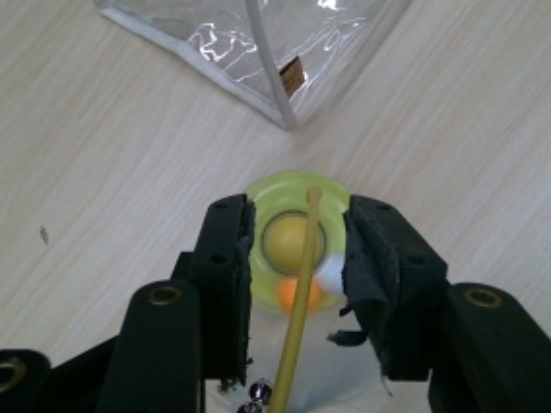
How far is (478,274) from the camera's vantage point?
279 millimetres

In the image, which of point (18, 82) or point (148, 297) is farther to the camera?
point (18, 82)

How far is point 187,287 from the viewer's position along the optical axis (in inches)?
2.86

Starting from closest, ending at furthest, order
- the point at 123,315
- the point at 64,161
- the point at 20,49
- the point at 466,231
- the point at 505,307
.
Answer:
the point at 505,307, the point at 466,231, the point at 123,315, the point at 64,161, the point at 20,49

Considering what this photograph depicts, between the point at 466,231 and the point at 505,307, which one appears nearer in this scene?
the point at 505,307

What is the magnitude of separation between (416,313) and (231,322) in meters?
0.034

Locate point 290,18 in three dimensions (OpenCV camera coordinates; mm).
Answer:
(11, -144, 322)

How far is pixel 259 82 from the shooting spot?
316 millimetres

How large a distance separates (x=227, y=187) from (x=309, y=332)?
0.121 meters

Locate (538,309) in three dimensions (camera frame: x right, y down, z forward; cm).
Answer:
(16.6, 6.5, 27.0)

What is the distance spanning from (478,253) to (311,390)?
0.474ft

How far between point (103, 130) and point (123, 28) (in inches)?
3.58

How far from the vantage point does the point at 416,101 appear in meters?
0.302

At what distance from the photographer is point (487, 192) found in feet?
0.935

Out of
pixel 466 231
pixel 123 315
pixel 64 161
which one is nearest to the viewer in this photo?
pixel 466 231

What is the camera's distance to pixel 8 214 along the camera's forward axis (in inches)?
13.67

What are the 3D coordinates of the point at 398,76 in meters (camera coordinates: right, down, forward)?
(0.088, -0.094, 0.306)

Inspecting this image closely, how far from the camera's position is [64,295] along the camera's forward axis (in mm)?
328

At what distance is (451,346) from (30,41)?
0.426 meters

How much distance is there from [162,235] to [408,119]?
20.0cm

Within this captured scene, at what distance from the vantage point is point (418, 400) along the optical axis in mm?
273

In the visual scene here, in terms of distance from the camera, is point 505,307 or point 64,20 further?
point 64,20

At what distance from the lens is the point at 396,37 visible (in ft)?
1.019
